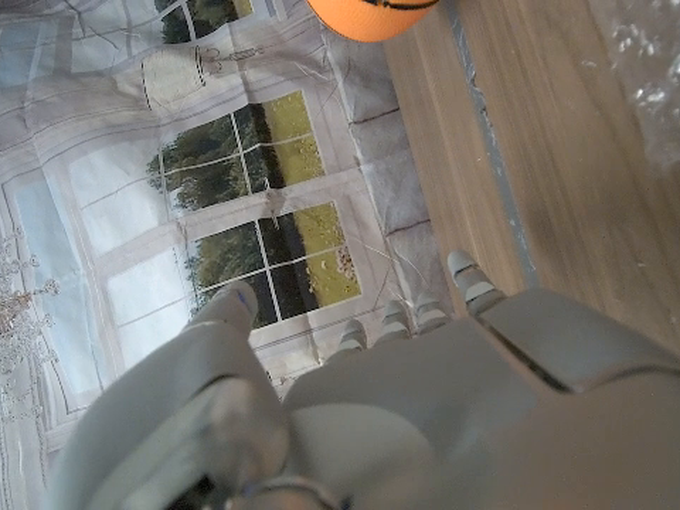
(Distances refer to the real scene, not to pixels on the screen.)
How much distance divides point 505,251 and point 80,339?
64.8 centimetres

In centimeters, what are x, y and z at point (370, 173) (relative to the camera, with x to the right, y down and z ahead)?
(5.0, -12.2, 52.0)

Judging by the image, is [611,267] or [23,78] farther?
[23,78]

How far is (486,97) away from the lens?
230mm

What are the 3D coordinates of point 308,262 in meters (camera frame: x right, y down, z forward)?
(-0.048, 0.011, 0.480)

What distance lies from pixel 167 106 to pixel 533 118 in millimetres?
591

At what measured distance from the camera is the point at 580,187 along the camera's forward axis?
15.6 cm

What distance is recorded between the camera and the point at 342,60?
564mm

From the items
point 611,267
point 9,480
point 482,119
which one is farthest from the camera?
point 9,480

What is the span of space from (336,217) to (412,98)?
189mm

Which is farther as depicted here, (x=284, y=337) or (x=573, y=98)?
(x=284, y=337)

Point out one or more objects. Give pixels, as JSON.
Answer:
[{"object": "ball", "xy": [373, 12]}]

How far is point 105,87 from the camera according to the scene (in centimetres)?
59.0

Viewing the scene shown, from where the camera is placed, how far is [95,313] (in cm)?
53.1

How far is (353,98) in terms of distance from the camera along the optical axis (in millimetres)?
546

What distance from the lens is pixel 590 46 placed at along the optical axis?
0.435 ft

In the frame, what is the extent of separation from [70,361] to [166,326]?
20.4cm

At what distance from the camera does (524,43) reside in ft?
0.568
